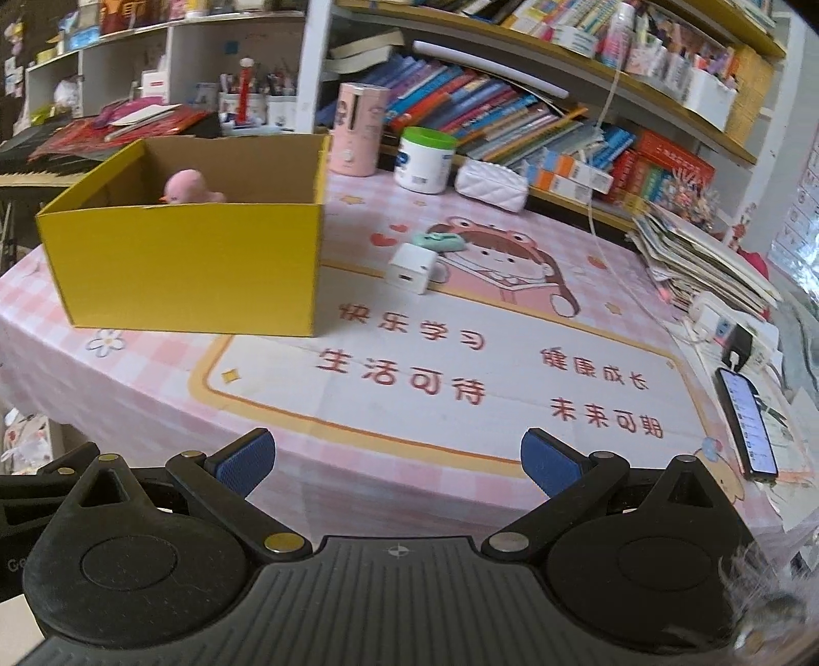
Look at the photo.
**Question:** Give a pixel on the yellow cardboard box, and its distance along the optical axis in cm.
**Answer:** <190, 267>, 25 centimeters

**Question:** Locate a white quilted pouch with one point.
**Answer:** <492, 185>

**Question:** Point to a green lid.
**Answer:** <429, 138>

